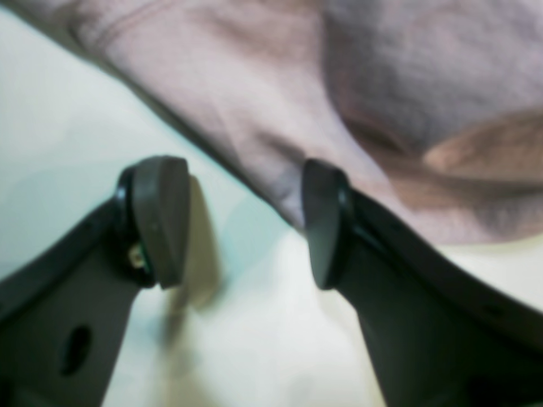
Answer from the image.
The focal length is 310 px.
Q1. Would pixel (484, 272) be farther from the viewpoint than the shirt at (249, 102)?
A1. Yes.

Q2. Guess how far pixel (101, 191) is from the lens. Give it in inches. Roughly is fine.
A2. 4 in.

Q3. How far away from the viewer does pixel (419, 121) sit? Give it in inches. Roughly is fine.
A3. 4 in.

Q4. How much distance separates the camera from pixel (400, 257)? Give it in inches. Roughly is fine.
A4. 3 in.

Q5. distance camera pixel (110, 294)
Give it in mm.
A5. 77 mm.

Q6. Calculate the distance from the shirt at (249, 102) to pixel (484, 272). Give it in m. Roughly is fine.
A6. 0.12 m.

